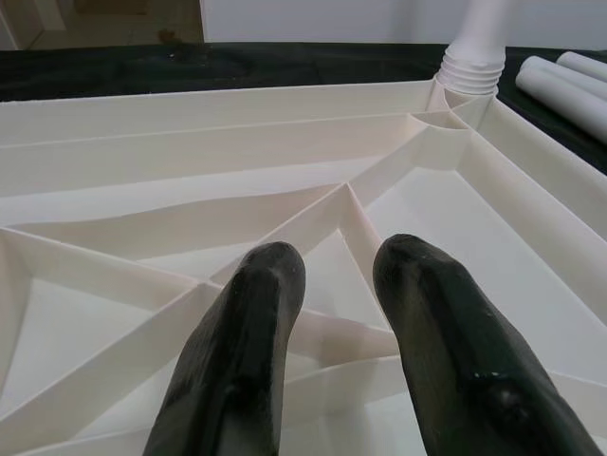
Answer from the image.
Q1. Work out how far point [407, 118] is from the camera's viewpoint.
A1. Estimated at 24.5cm.

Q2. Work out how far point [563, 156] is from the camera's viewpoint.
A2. Estimated at 22.1cm.

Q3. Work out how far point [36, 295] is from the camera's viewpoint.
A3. Estimated at 15.0cm.

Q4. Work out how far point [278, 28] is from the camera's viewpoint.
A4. Estimated at 39.6cm.

